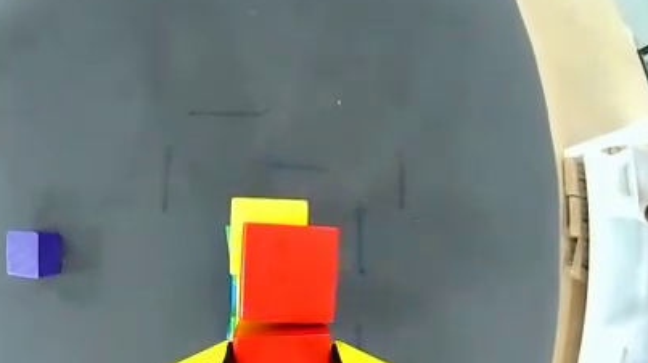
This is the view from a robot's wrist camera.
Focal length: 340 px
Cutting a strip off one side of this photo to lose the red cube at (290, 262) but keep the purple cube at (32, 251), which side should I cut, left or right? right
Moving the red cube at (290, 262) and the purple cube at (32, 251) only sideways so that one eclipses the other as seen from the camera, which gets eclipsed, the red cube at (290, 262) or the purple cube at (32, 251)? the purple cube
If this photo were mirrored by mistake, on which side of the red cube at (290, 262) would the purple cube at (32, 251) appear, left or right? right
